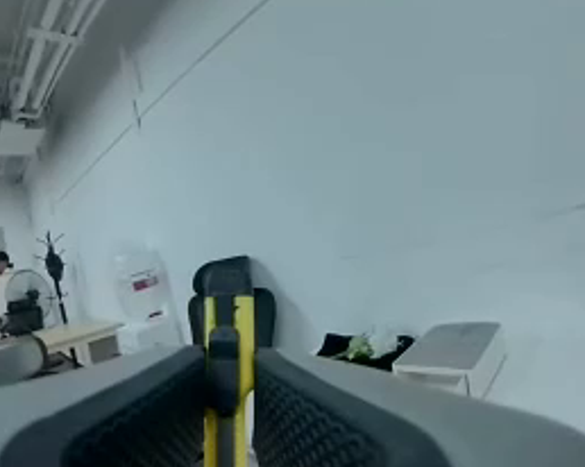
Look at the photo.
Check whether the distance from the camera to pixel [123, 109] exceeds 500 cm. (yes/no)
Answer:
No.
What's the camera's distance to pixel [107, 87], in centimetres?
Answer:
214.0 cm.
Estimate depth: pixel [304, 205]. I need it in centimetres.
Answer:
130.5 cm.
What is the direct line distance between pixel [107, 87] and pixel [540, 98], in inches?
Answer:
100.0 in.
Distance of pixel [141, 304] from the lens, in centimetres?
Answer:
189.6 cm.
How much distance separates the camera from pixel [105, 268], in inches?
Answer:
101.8 in.
